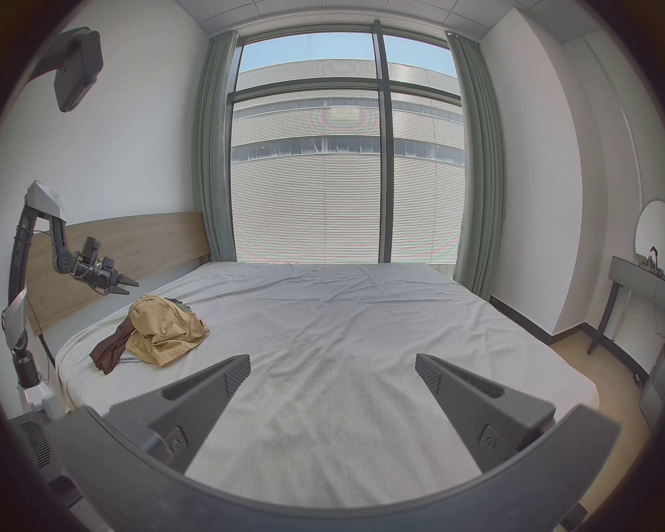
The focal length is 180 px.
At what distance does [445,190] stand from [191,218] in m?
2.191

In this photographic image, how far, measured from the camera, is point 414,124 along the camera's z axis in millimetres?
1205

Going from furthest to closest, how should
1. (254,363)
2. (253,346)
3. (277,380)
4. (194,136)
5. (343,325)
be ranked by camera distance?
(194,136)
(343,325)
(253,346)
(254,363)
(277,380)

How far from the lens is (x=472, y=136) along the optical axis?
41.85 inches

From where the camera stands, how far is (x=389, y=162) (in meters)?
1.279

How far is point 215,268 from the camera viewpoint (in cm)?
130.8

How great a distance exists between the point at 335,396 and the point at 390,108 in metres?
1.846

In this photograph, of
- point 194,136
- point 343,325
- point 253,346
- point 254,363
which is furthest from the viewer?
point 194,136

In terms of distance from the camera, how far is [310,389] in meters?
0.370

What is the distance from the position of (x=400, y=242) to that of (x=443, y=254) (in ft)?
1.411

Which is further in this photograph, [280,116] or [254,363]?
[280,116]

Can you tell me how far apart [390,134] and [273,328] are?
1572mm

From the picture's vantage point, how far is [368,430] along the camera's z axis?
0.265 m

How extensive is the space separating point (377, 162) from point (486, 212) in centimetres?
104.1

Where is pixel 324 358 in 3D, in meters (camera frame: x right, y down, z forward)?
(-0.020, 0.259, 0.471)

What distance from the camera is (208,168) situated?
1240mm

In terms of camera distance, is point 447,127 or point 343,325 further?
point 447,127

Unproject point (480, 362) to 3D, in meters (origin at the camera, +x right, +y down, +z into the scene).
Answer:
(0.420, 0.273, 0.377)

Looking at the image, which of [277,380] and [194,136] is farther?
[194,136]

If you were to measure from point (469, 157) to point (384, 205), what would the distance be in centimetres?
87.6

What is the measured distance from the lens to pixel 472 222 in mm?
1250

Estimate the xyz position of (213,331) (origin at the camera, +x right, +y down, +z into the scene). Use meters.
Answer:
(-0.436, 0.241, 0.567)

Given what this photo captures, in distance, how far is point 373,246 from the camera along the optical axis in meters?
1.581
